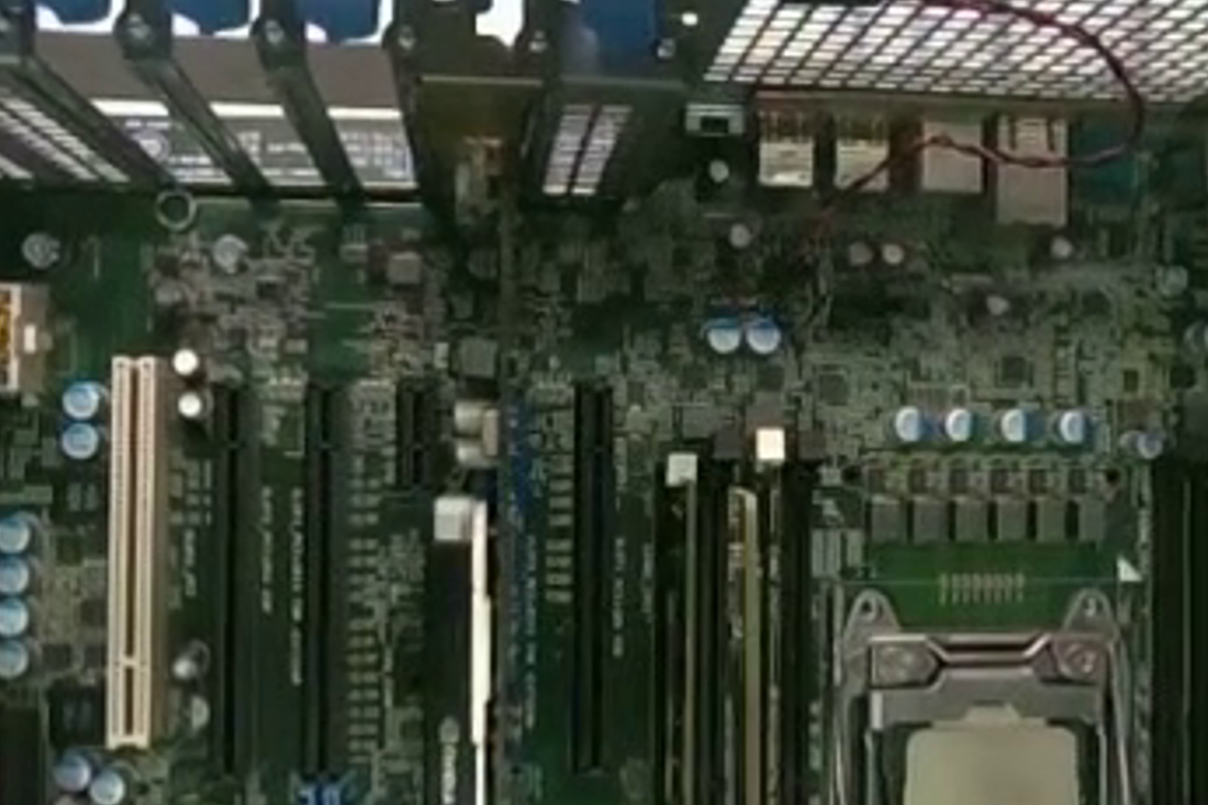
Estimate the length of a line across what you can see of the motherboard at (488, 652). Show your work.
Actual span ≈ 27.1 cm
Endpoints: (5, 701), (1151, 586)
Span in pixels = √((1151 - 5)² + (701 - 586)²) = 1152 px
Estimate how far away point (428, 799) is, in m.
0.253
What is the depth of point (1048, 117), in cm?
31.5
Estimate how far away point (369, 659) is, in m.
0.317
